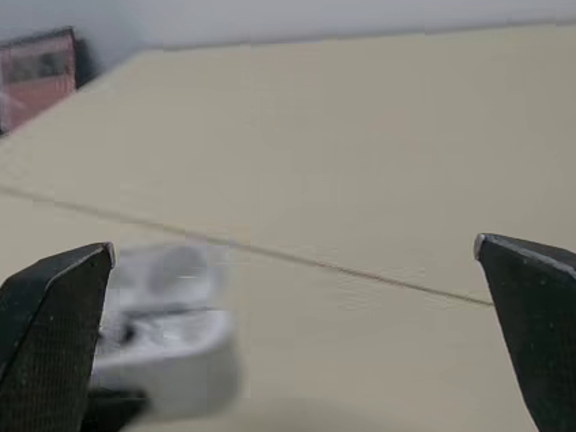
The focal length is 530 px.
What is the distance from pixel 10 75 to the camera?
1003mm

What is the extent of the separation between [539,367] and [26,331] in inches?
2.96

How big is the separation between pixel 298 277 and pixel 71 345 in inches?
10.50

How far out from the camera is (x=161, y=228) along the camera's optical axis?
0.434 metres

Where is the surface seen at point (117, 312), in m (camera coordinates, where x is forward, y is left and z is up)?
(0.144, 0.047, -0.027)

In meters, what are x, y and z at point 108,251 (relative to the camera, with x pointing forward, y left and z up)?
(0.102, 0.035, -0.007)

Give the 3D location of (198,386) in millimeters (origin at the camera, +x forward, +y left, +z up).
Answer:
(137, 23, -44)

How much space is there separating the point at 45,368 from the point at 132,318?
0.245 feet

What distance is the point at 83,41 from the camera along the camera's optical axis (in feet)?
3.060

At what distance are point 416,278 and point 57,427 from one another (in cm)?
26.2

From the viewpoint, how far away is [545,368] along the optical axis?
8.4 cm

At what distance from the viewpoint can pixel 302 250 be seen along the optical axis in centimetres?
36.4

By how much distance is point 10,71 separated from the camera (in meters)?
0.999

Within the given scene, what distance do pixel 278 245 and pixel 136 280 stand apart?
22.9 cm

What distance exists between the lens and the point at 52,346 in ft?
0.235

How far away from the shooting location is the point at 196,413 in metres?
0.140

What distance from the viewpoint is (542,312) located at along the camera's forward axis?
0.084 meters

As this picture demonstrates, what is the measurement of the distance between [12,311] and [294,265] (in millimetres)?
287
